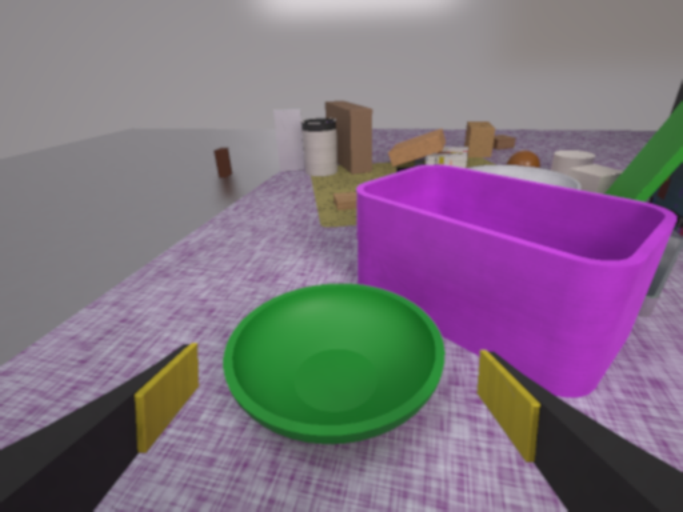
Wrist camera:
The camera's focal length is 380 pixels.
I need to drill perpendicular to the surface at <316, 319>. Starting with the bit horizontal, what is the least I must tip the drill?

53°

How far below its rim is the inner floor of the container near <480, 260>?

7 centimeters

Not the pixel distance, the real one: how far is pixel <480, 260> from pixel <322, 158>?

41 centimeters

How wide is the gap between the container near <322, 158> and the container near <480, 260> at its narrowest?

27 centimeters

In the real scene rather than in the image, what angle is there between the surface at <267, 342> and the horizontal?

40°

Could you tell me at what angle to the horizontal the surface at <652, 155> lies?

66°

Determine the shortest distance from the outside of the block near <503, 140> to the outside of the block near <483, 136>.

1 centimeter

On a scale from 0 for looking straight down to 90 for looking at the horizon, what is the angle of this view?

62°

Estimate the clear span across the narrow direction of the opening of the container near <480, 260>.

9 centimeters

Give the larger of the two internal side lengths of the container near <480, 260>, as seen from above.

16 centimeters

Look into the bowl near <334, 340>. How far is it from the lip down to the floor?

3 centimeters

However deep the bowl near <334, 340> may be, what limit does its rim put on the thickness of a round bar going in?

10 centimeters

